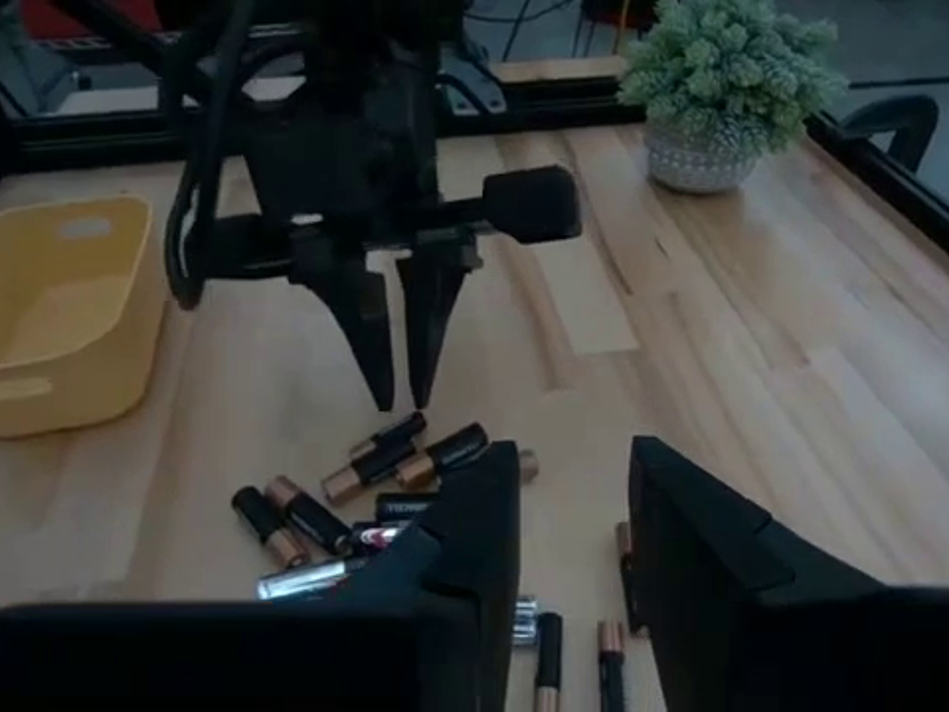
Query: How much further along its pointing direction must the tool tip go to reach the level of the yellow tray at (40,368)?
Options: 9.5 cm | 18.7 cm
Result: 18.7 cm
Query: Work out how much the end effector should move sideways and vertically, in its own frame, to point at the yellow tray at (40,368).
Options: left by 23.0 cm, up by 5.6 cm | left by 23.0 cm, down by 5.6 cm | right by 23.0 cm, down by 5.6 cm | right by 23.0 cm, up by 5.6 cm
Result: left by 23.0 cm, down by 5.6 cm
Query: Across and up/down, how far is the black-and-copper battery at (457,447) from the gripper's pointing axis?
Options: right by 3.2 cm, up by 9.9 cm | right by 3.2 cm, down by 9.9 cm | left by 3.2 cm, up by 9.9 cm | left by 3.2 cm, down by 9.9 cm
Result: left by 3.2 cm, down by 9.9 cm
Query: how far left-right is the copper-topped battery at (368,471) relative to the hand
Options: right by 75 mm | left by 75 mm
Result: left by 75 mm
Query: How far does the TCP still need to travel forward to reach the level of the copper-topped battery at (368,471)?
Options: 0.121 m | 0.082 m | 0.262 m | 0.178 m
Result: 0.178 m
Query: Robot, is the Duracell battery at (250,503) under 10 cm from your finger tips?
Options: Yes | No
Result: No
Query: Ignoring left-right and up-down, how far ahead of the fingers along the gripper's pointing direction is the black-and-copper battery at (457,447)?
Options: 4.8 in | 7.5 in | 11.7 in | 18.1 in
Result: 7.5 in
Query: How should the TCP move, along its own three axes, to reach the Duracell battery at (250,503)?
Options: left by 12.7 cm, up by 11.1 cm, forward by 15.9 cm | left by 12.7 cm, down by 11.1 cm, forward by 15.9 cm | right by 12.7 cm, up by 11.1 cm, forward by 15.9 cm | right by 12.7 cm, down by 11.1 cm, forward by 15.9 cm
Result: left by 12.7 cm, down by 11.1 cm, forward by 15.9 cm
